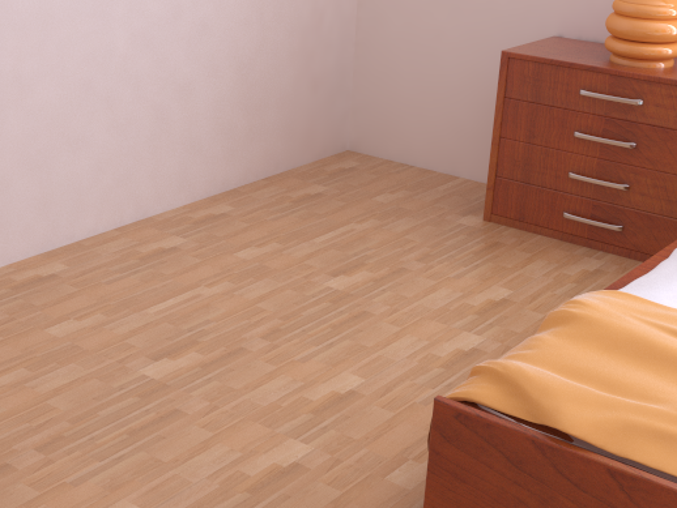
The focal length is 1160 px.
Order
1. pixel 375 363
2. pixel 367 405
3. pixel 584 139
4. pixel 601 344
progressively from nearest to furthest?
pixel 601 344 < pixel 367 405 < pixel 375 363 < pixel 584 139

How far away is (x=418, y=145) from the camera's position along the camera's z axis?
4831 millimetres

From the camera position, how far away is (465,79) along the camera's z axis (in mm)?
4625

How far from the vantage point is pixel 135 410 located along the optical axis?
2785mm

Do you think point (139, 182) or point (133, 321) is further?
point (139, 182)

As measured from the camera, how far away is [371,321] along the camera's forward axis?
336 centimetres

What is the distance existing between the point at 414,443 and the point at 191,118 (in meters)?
1.84

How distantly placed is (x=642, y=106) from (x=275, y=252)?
128 cm

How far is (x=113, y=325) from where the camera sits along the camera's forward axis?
323 cm

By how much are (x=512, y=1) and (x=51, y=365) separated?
2.36m

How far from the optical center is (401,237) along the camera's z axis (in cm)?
405

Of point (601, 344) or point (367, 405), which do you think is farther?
point (367, 405)

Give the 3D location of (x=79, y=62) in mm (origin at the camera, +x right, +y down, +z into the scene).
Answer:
(-824, -611, 3635)

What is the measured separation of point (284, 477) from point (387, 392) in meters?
0.50

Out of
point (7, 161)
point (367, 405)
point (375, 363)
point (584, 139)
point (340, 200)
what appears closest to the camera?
point (367, 405)

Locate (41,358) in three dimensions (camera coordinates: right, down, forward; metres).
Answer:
(-0.78, 0.28, 3.01)

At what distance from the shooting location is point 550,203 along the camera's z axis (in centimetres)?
409

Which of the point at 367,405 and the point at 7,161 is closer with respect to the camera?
the point at 367,405

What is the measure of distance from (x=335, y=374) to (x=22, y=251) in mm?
1210

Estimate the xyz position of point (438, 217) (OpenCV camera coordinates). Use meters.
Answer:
(0.36, -0.13, 4.27)

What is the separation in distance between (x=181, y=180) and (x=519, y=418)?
7.19ft

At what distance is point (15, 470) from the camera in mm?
2499

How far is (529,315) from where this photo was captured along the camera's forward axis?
137 inches
